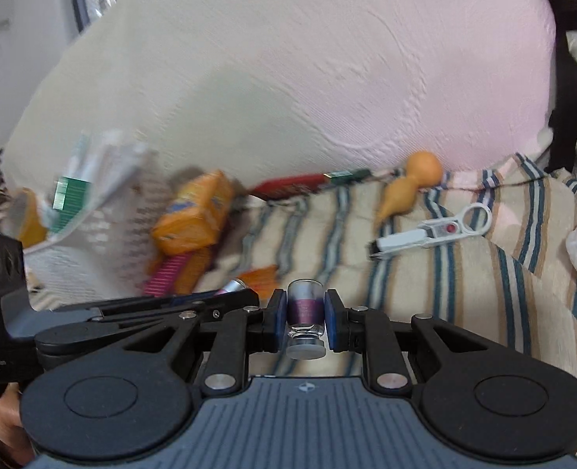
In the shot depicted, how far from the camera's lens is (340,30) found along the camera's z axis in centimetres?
26.7

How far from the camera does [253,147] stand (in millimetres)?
374

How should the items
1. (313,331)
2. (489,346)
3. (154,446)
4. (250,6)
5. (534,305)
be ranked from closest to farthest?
1. (154,446)
2. (489,346)
3. (313,331)
4. (534,305)
5. (250,6)

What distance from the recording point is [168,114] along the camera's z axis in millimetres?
400

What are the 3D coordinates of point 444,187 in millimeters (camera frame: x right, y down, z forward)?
(166, -50, 276)

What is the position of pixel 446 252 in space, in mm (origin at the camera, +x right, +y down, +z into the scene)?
(140, 17, 232)

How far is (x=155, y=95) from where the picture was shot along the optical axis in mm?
398

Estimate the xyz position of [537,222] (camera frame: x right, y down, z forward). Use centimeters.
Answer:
(23.3, -1.0, 20.0)

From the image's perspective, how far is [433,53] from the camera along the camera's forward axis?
0.241 m

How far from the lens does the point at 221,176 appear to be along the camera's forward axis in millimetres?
362

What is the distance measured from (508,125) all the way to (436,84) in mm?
96

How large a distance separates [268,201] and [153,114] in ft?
0.810

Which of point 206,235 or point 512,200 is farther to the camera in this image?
point 206,235

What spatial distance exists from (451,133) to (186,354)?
324mm

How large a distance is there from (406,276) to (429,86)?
0.204 meters

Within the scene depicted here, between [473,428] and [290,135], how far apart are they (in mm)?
350

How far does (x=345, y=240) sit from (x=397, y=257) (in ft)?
0.202

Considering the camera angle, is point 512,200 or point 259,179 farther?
point 259,179

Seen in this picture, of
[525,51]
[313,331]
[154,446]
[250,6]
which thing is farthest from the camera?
[250,6]

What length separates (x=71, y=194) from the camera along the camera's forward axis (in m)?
0.283

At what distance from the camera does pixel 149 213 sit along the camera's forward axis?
338 mm

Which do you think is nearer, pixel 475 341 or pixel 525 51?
pixel 475 341

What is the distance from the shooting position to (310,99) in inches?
12.44
